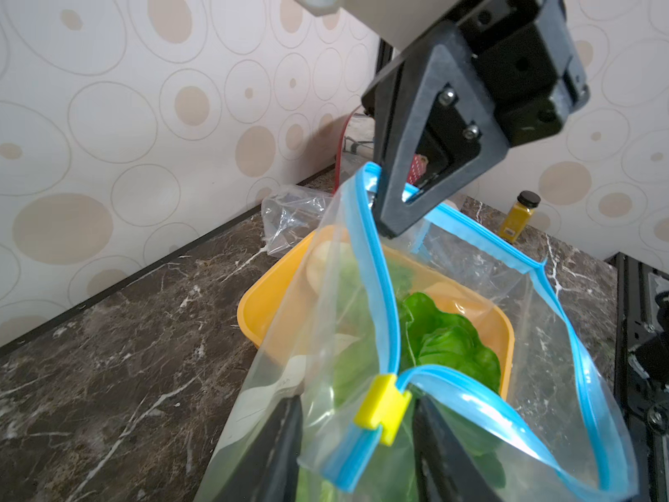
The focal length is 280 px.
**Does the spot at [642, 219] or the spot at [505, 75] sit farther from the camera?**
Measured from the camera, the farther of the spot at [642, 219] and the spot at [505, 75] is the spot at [642, 219].

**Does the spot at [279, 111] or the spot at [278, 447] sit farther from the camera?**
Measured from the camera, the farther of the spot at [279, 111] and the spot at [278, 447] is the spot at [279, 111].

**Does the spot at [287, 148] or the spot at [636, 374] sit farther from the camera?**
Measured from the camera, the farther of the spot at [287, 148] and the spot at [636, 374] is the spot at [287, 148].

